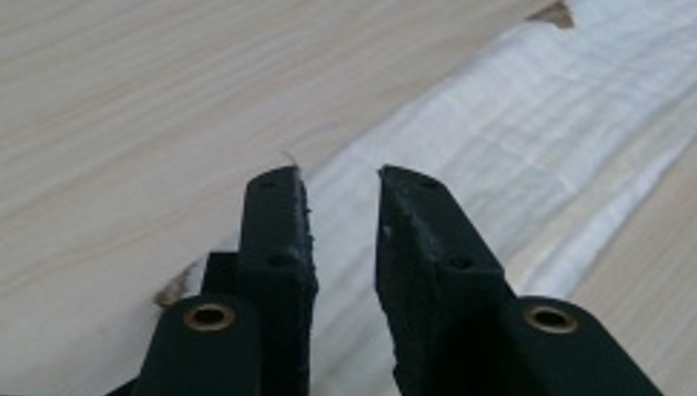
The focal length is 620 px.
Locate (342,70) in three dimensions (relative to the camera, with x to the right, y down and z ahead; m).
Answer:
(-0.003, -0.048, 0.234)

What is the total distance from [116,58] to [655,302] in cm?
19.6

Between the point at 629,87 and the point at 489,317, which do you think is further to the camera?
the point at 629,87

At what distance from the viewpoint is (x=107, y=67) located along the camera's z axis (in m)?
0.219

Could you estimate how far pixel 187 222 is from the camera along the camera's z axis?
7.29 inches

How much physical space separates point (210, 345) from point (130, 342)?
106mm

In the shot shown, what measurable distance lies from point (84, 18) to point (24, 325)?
0.129m

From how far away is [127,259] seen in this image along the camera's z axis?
0.175 m

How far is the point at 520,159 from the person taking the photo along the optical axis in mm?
204

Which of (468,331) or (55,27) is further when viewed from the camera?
(55,27)

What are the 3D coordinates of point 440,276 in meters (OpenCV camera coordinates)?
(0.011, 0.010, 0.079)

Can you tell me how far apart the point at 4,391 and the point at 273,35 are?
156mm

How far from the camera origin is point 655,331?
0.186m

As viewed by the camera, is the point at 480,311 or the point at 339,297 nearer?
the point at 480,311

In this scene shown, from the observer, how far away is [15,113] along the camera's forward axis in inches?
7.88

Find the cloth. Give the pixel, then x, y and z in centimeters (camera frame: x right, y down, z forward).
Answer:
(572, 110), at (7.5, -3.0, 21.7)

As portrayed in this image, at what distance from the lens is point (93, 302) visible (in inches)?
6.52

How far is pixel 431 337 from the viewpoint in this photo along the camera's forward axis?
0.080 metres
